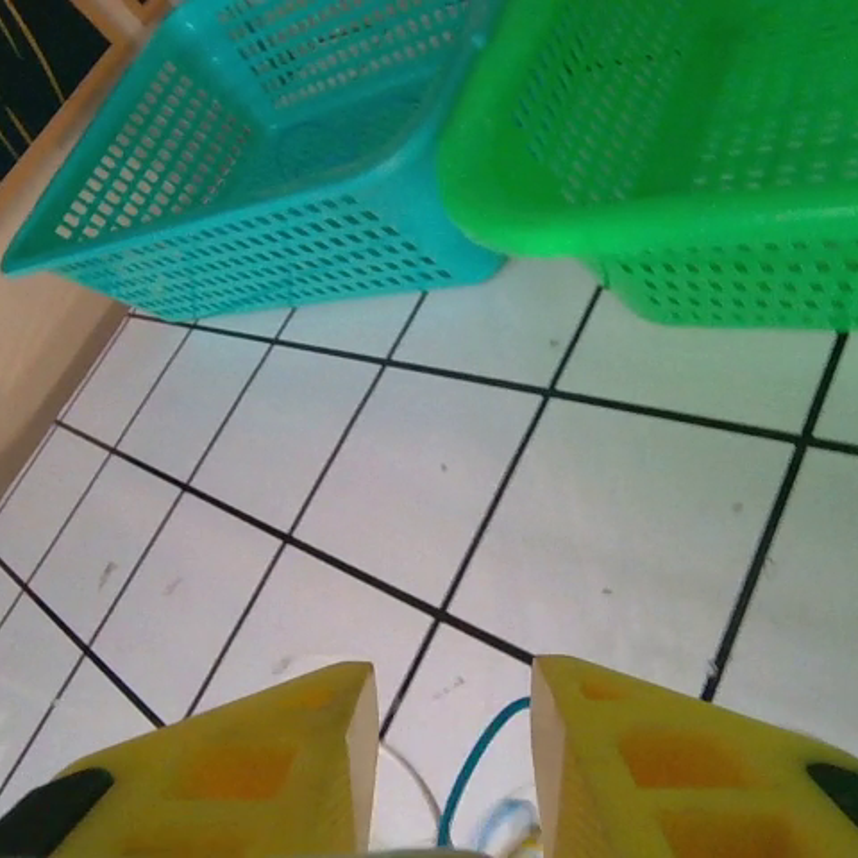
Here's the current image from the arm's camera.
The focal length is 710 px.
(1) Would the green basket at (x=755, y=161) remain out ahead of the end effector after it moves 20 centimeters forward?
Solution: yes
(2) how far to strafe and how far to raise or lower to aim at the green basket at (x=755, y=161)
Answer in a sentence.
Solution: Move 12.9 centimeters right and 4.5 centimeters up to align with the green basket at (x=755, y=161).
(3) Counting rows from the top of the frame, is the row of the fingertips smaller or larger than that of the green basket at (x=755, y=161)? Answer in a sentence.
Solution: The row number is larger for the fingertips.
